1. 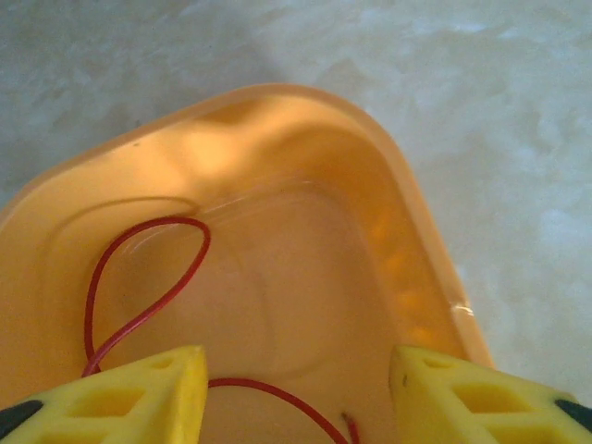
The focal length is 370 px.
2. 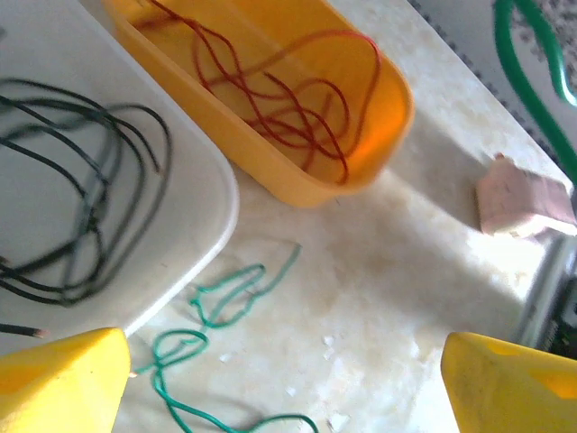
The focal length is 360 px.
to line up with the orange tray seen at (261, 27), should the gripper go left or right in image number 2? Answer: Left
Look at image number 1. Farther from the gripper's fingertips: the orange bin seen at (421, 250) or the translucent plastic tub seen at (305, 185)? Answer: The translucent plastic tub
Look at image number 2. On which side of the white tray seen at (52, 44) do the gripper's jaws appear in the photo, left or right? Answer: Right
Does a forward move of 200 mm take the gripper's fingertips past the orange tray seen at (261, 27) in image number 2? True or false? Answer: False
